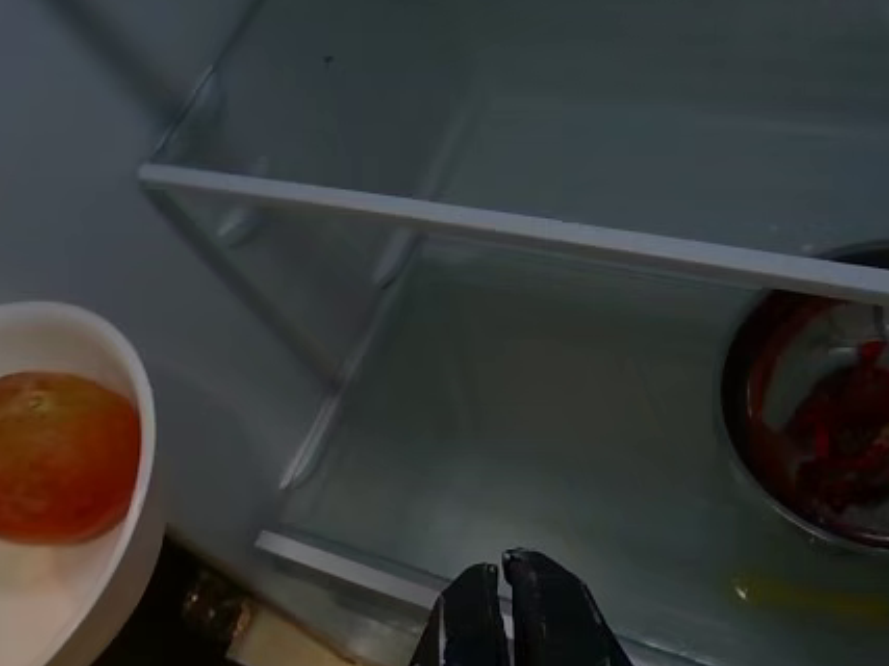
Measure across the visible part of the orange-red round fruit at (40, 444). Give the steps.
Actual size: about 5.7 cm
Opposite edges: (40, 373), (40, 542)
Apparent size = 542 - 373 = 169 px
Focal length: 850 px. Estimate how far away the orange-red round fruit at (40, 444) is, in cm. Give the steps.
Distance from the camera = focal length * actual size / apparent size = 850 * 5.7 / 169 = 28.7 cm
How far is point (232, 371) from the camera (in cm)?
47.8
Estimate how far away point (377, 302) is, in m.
0.59
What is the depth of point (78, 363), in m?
0.30
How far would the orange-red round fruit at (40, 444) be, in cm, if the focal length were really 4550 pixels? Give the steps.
Distance from the camera = focal length * actual size / apparent size = 4550 * 5.7 / 169 = 153.5 cm
